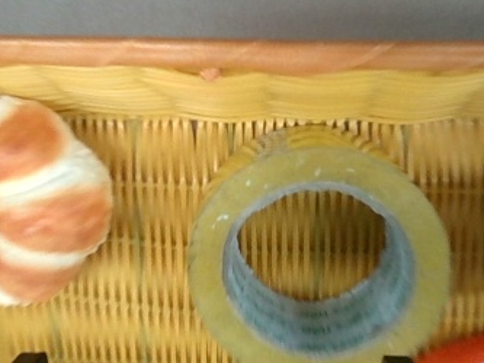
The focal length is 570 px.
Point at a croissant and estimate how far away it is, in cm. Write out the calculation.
Location: (44, 190)
Endpoints: (11, 98), (33, 301)
Span in pixels = √((33 - 11)² + (301 - 98)²) = 204 px
Real span ≈ 9.2 cm
Distance from the camera = focal length × real span / span in pixels = 570 × 9.2 / 204 = 25.7 cm
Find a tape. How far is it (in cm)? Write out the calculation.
Location: (324, 343)
Endpoints: (198, 219), (445, 301)
Span in pixels = √((445 - 198)² + (301 - 219)²) = 260 px
Real span ≈ 11.1 cm
Distance from the camera = focal length × real span / span in pixels = 570 × 11.1 / 260 = 24.3 cm
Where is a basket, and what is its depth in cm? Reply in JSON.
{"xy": [467, 115], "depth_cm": 26.0}
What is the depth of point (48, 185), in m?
0.236
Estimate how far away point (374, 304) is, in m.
0.273
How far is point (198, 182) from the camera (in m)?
0.282
